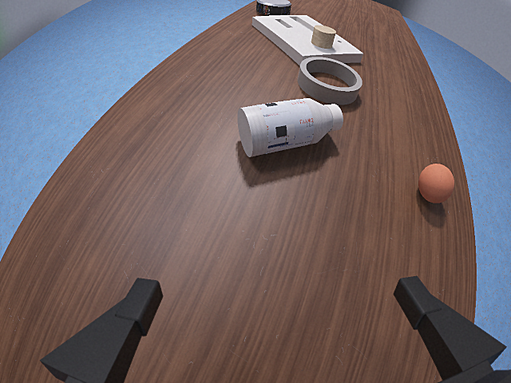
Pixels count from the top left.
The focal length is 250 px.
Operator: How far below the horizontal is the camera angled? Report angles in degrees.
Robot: 58
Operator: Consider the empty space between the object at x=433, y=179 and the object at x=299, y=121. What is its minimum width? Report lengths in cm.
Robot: 10
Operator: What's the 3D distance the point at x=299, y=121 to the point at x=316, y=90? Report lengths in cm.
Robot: 11
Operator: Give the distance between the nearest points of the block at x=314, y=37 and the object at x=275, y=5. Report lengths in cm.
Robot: 4
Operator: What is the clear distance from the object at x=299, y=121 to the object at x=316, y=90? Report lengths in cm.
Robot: 5
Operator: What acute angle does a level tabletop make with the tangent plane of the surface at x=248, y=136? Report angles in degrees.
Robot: 89
